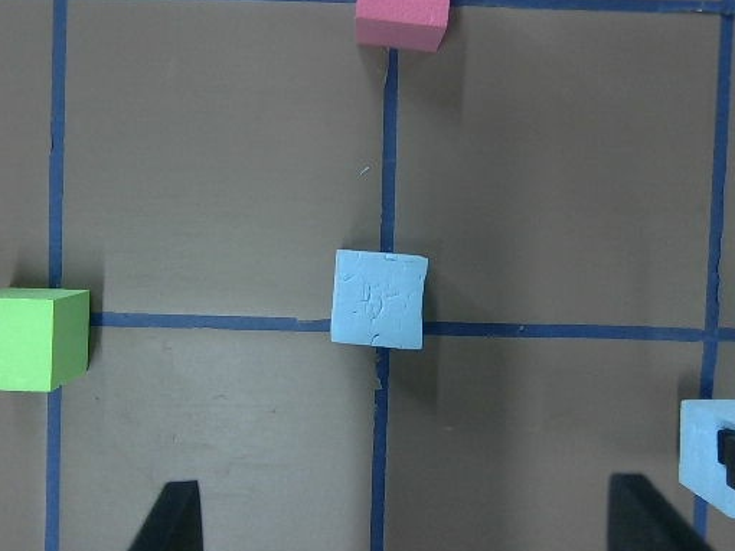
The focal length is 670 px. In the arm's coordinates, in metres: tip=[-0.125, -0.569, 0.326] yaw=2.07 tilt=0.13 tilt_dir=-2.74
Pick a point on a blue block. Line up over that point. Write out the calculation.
Blue block: pixel (378, 284)
Spot straight below the gripper: (366, 348)
Offset right in the image ≈ 0.009 m
Offset up in the image ≈ 0.041 m
Image right, in the arm's axes = (cos(yaw), sin(yaw)) = (cos(2.07), sin(2.07)) = (-0.479, 0.878)
Image up, in the arm's axes = (-sin(yaw), cos(yaw)) = (-0.878, -0.479)
Move = offset right * image right + offset up * image up = 0.009 * (-0.479, 0.878) + 0.041 * (-0.878, -0.479) = (-0.040, -0.012) m
New position = tip + move = (-0.125, -0.569) + (-0.040, -0.012) = (-0.165, -0.581) m
Length of the move = sqrt((-0.040)^2 + (-0.012)^2) = 0.042 m
Lined up before the move (within 0.02 m)? 0.042 >= 0.02, so no
